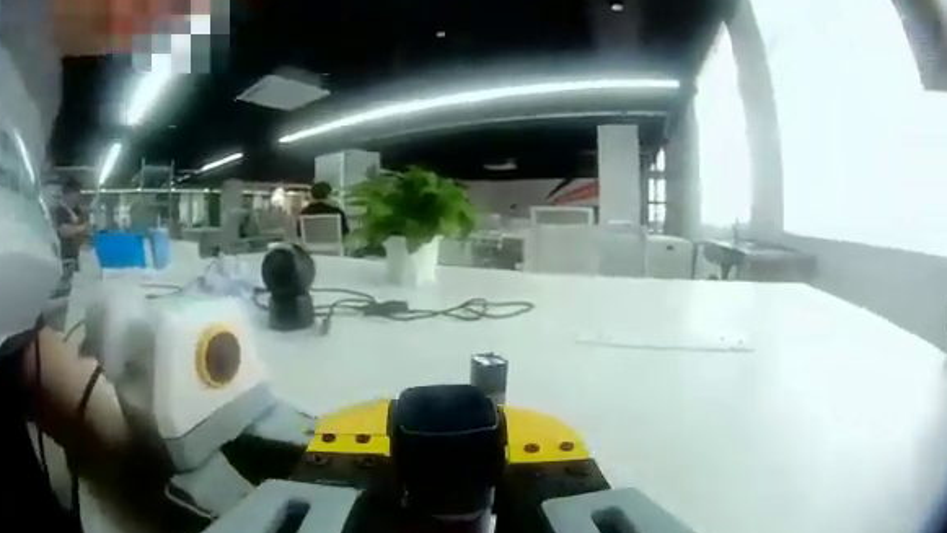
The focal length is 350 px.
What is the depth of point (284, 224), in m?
4.609
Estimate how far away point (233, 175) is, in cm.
449.7
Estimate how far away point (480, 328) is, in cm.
55.5
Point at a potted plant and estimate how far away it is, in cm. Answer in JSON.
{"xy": [409, 209], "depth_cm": 85.4}
